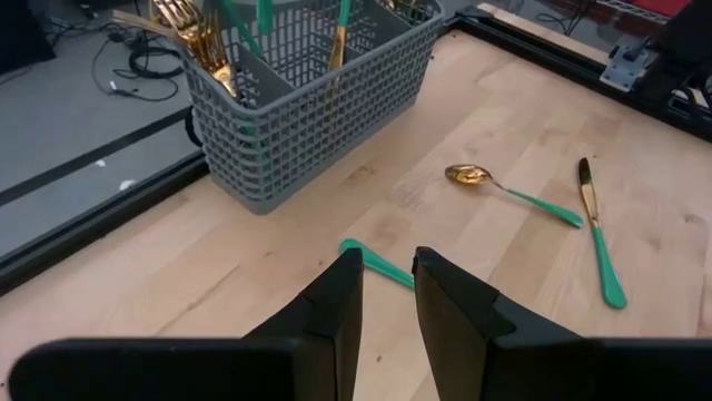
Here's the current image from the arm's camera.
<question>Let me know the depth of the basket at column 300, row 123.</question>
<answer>Close to 0.332 m.</answer>
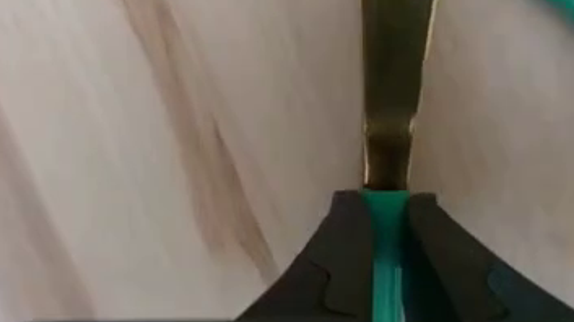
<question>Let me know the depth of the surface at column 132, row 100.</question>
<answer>Close to 0.129 m.</answer>
